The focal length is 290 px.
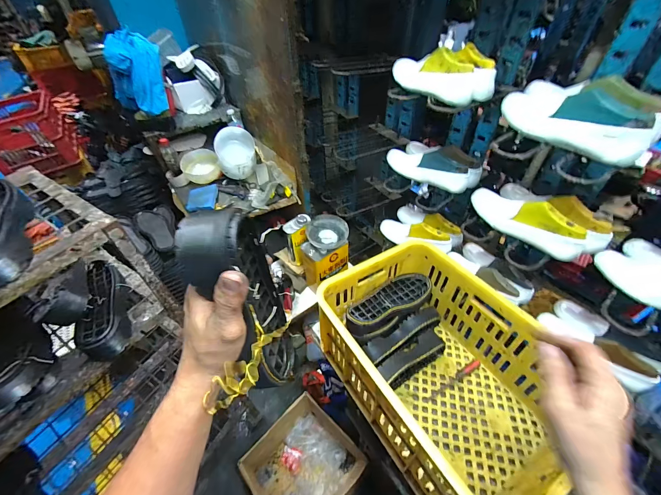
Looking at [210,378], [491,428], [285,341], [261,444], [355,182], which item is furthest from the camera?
[355,182]

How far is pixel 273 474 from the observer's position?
1149 mm

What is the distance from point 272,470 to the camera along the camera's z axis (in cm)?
115.3

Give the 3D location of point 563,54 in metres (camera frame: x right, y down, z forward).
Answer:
(0.926, -0.768, 1.150)

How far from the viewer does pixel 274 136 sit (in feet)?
3.859

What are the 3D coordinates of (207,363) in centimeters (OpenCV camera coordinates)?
(-11.9, 11.2, 27.9)

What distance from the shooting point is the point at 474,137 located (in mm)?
925

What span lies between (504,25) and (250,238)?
89.0cm

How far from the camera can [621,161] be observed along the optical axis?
1.703 ft

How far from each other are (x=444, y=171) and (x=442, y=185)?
0.041m

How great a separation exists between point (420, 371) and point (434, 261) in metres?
0.289

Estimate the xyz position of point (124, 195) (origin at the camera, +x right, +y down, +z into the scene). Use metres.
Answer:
(-0.976, -0.246, 1.372)

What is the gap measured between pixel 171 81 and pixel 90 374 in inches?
47.87

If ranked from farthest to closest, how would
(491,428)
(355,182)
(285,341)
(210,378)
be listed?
(355,182) → (491,428) → (285,341) → (210,378)

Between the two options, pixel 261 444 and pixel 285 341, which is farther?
pixel 261 444

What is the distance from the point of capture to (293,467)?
3.720ft

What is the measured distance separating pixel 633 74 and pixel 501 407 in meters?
0.793

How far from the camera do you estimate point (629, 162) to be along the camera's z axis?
1.652 ft

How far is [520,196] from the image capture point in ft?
2.518

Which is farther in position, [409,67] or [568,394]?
[409,67]

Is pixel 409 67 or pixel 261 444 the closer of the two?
pixel 409 67

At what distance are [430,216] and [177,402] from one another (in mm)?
971

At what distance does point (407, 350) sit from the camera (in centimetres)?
77.6
